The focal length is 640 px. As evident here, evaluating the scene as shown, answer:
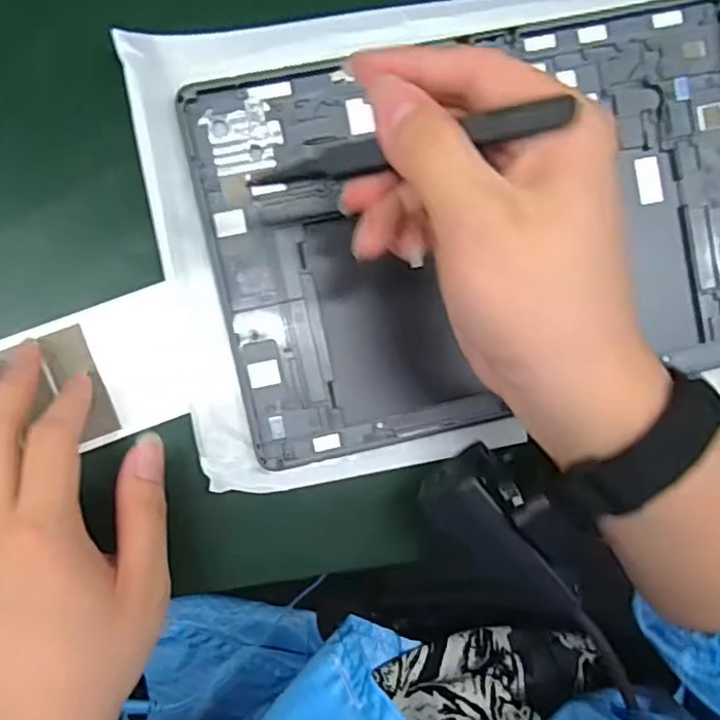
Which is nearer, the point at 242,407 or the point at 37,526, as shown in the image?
the point at 37,526

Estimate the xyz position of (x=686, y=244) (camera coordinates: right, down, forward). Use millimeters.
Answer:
(153, -51, 328)

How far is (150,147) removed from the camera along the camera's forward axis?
0.909 feet

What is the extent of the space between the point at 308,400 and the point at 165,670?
0.675 feet

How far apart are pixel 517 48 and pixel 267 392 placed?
0.190m

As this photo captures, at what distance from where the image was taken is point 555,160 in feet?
0.695

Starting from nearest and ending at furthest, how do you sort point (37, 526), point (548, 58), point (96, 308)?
point (37, 526) → point (96, 308) → point (548, 58)

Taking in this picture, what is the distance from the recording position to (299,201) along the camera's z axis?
0.961 feet

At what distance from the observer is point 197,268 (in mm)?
282

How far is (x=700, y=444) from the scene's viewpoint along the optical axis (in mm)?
216

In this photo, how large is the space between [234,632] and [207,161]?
27.4 centimetres

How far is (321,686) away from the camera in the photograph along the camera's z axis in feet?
0.911

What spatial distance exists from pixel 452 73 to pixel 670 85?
158mm

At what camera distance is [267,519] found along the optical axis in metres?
0.292

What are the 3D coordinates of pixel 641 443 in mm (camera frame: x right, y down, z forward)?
(92, 29, 217)

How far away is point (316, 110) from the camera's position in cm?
29.8

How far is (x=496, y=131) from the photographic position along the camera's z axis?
0.219 meters

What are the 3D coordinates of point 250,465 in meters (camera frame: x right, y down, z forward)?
(-0.050, 0.049, 0.281)

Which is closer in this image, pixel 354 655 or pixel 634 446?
pixel 634 446

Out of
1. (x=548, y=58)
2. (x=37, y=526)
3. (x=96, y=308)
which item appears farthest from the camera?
(x=548, y=58)

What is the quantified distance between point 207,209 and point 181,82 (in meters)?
0.051

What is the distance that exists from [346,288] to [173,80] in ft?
0.367
